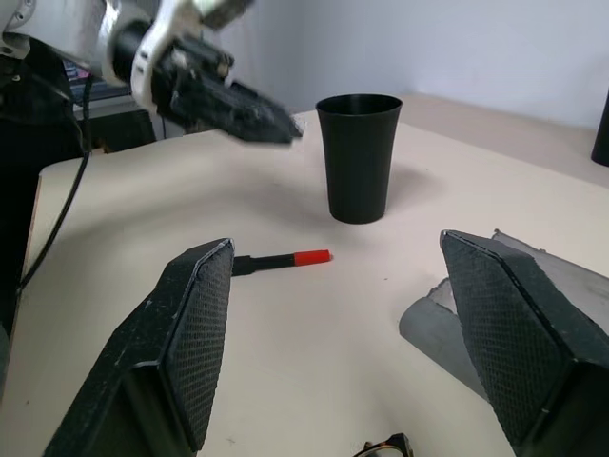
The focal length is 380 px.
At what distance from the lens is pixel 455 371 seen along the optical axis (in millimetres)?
224

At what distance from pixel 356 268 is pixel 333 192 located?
90 mm

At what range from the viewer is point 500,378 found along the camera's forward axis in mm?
73

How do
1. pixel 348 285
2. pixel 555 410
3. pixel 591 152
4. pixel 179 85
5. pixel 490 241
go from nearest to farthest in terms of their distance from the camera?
pixel 555 410
pixel 490 241
pixel 179 85
pixel 348 285
pixel 591 152

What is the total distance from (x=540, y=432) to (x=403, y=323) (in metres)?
0.188

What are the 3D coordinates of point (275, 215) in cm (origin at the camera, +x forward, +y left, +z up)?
(41.2, 2.6, 1.5)

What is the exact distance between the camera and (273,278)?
1.059ft

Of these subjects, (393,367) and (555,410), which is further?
(393,367)

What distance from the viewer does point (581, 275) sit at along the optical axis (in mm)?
243

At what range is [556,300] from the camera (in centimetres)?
6.5

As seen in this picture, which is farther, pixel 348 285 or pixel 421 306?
pixel 348 285

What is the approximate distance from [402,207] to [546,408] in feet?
1.182

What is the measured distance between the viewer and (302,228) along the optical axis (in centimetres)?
38.8

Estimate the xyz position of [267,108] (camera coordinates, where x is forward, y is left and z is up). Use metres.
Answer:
(0.242, 0.020, 0.078)

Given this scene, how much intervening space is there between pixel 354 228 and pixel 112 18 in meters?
0.264

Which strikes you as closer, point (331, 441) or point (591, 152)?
point (331, 441)

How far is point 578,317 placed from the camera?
62mm

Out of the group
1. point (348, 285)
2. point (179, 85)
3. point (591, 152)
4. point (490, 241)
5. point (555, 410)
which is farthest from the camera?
point (591, 152)

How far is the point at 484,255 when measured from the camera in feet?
0.260

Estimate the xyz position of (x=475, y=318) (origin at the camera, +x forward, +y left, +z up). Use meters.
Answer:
(0.083, -0.039, -0.020)

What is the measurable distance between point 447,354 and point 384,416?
0.176 feet

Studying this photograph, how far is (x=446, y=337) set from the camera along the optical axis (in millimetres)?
225

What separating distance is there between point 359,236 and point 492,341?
0.962 ft
